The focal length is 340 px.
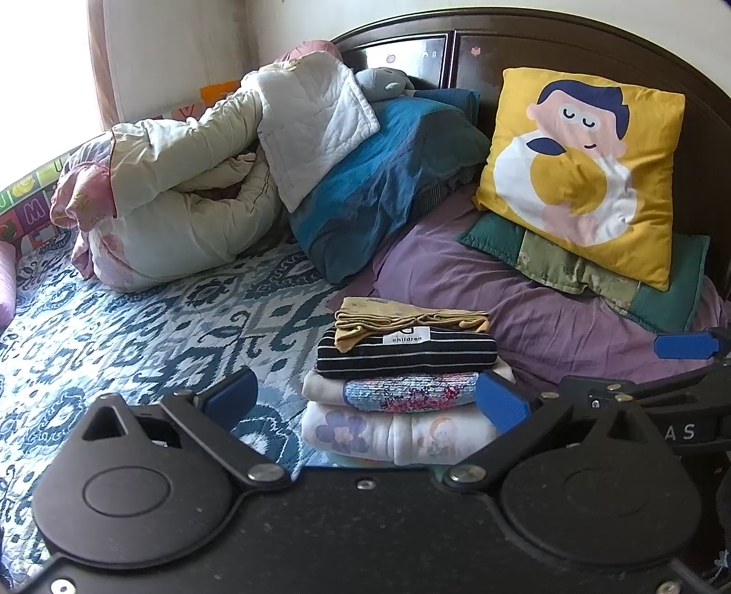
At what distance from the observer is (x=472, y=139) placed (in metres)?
0.56

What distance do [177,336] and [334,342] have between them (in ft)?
1.32

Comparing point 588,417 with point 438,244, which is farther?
point 438,244

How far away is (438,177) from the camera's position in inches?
21.12

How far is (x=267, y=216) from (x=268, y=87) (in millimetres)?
291

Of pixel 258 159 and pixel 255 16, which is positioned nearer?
pixel 258 159

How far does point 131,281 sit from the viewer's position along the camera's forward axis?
0.66 metres

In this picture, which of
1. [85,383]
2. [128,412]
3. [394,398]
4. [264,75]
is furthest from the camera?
[264,75]

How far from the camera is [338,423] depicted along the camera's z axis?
0.32m

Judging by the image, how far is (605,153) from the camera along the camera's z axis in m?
0.39

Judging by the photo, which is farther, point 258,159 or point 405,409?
point 258,159

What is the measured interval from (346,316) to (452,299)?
0.677 feet

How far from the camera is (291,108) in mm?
627

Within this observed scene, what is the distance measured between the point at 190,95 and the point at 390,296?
1.36 meters

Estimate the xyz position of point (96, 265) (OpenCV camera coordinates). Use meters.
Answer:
(-0.680, -0.076, 0.659)

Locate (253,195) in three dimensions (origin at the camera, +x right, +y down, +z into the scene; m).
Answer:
(-0.241, -0.213, 0.679)

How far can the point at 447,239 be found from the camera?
21.15 inches

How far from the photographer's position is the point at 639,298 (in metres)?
0.38

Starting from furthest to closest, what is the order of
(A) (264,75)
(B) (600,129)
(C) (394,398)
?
(A) (264,75)
(B) (600,129)
(C) (394,398)

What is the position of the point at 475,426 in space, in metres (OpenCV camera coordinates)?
(0.099, 0.120, 0.285)

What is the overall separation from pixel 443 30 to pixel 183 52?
1.16 m

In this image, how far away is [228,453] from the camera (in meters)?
0.06

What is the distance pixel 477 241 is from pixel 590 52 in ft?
1.55
